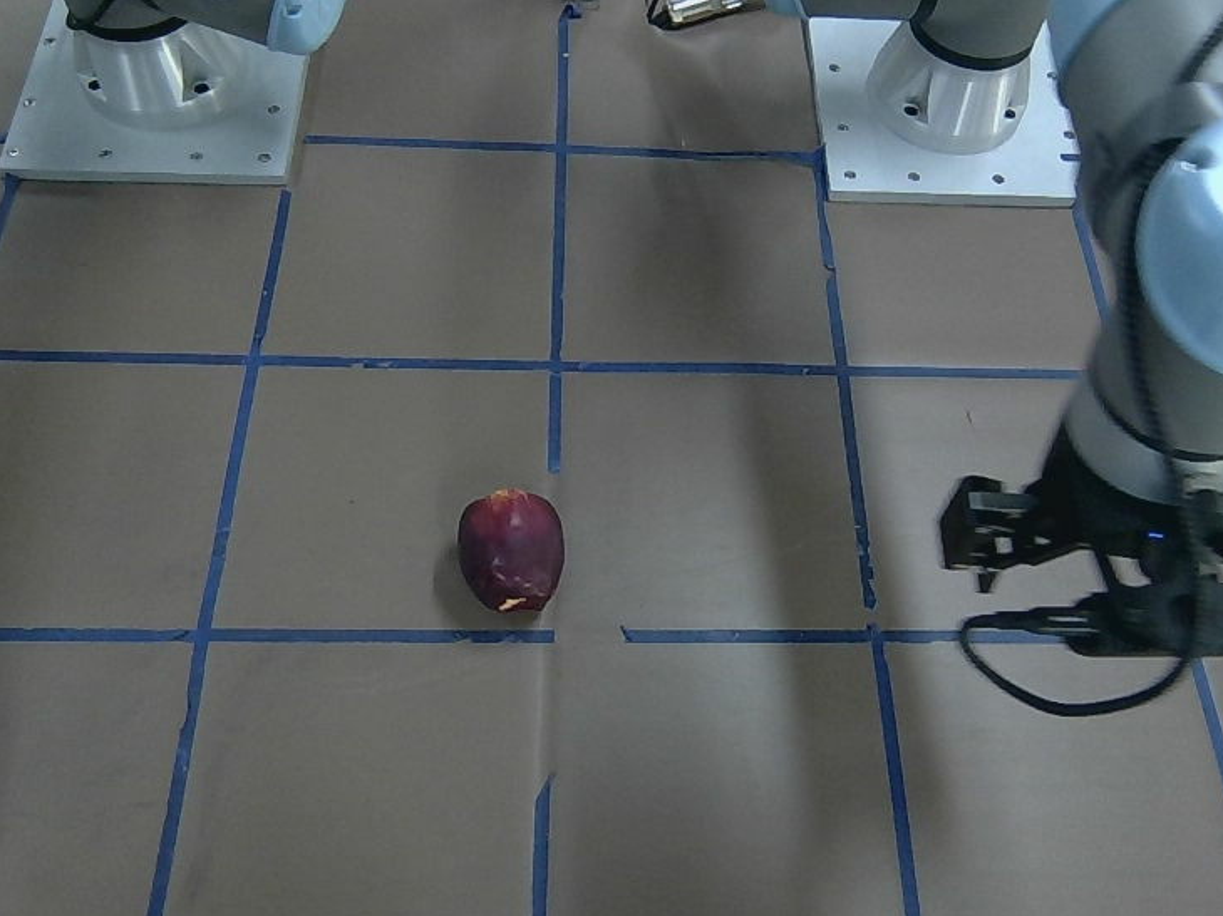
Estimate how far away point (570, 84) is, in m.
1.132
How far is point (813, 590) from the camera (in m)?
0.878
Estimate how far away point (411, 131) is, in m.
1.093
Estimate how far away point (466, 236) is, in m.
1.032
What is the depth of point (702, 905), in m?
0.766
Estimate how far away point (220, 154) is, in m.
1.048
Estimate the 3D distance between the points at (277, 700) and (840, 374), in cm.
51.4
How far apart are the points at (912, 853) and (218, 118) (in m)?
0.864
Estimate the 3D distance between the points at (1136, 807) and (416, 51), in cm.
92.1
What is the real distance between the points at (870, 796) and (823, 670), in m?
0.093
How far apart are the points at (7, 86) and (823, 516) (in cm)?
85.9
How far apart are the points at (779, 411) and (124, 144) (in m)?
0.632
